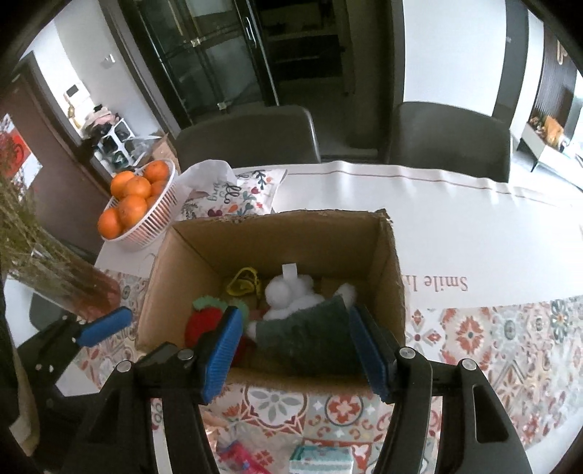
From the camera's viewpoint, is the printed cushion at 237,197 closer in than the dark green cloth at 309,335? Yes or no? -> No
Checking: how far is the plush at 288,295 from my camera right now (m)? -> The depth is 0.26 m.
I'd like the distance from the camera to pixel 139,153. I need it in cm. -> It's about 125 cm away.
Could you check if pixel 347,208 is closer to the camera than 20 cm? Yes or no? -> No
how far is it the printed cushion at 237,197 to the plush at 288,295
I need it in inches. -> That's roughly 8 in.
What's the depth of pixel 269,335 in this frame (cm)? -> The camera is 21 cm from pixel 269,335.
